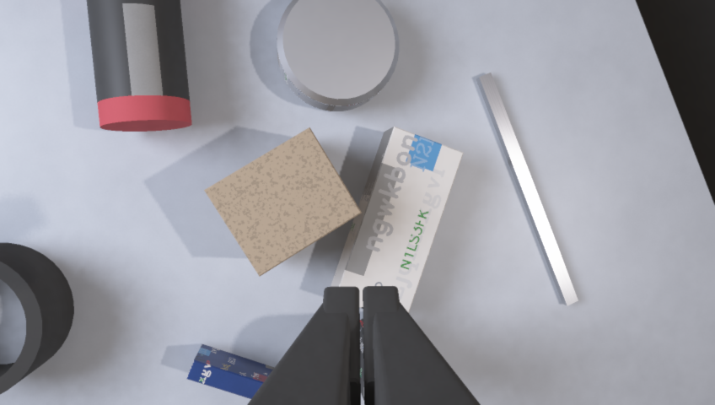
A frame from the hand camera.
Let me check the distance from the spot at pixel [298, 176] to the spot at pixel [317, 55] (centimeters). 9 cm.
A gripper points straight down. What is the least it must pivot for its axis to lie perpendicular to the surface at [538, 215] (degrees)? 1°.
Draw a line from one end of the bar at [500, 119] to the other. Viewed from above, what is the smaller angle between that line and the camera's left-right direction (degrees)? 67°.
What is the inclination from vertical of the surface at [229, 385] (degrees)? 90°.
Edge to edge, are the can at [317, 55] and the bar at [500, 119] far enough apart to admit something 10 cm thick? No.
